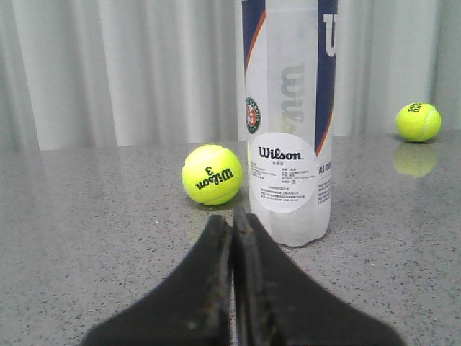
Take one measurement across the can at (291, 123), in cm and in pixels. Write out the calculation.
True size ≈ 7.1 cm
Edges: (245, 123), (330, 123)
Size in the image = 330 - 245 = 85 px
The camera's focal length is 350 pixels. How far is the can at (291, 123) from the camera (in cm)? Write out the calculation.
Depth = focal length · true size / size in the image = 350 · 7.1 / 85 = 29.2 cm
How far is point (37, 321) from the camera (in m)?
0.24
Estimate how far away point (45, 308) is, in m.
0.25
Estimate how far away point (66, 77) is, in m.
0.66
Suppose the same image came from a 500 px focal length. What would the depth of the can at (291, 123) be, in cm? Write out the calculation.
Depth = focal length · true size / size in the image = 500 · 7.1 / 85 = 41.8 cm
